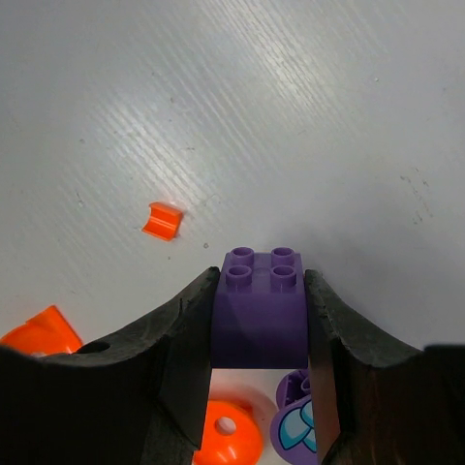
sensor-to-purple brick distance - 129 mm.
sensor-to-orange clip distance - 204 mm.
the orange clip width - 18 mm.
